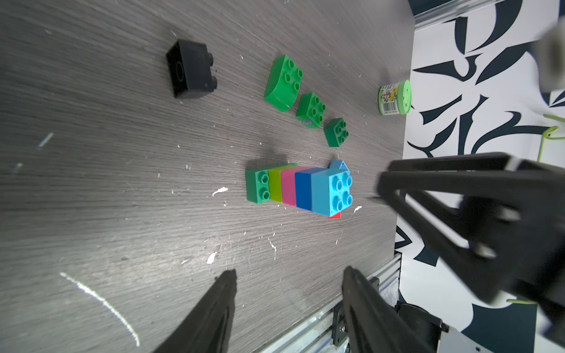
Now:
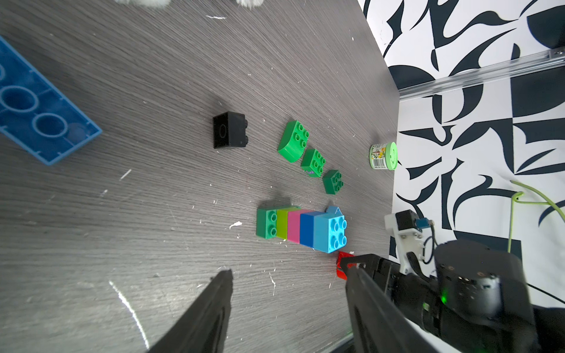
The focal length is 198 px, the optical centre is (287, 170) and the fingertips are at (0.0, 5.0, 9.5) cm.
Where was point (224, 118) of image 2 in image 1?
[177, 51]
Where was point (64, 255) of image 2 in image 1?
out of view
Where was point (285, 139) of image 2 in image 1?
[272, 82]
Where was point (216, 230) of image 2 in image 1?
[195, 199]
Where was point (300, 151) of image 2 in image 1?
[292, 97]
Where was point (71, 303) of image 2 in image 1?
[11, 304]
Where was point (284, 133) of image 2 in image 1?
[271, 74]
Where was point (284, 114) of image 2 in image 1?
[269, 48]
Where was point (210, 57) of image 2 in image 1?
out of view
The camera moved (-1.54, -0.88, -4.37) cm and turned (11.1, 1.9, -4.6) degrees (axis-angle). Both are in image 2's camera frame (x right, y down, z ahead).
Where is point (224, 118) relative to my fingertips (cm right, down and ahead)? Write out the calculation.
Match in image 1: (177, 51)
Lens distortion: small
Without the rotation = (177, 51) rotated by (-11.1, -1.9, 4.6) degrees = (187, 89)
Disparity in x = 187 − 224 = -37 px
Pixels from centre = 187 − 287 = -100 px
Depth = (focal length × move right − pixels from centre × move ahead) ÷ disparity = (198 × (-1.54) − (-100) × (-4.37)) ÷ (-37) = (-304.92 − 437) ÷ (-37) = -741.92 ÷ (-37) = 20.1 cm
Right of the camera ≈ -6.4 cm
Down from the camera ≈ -5.0 cm
From the fingertips = (right, down, depth) − fingertips = (-6.4, -5.0, 20.1) − (0.0, 5.0, 9.5) = (-6.4, -10.0, 10.6) cm
Would closing now pinch that exact spot? no
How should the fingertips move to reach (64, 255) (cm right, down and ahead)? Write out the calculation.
Match in image 1: out of view, so can't triangulate
Estimated depth ≈ 13.1 cm
Right of the camera ≈ -14.8 cm
Down from the camera ≈ 5.3 cm
From the fingertips = (right, down, depth) − fingertips = (-14.8, 5.3, 13.1) − (0.0, 5.0, 9.5) = (-14.8, 0.3, 3.6) cm
Would closing now pinch that exact spot? no
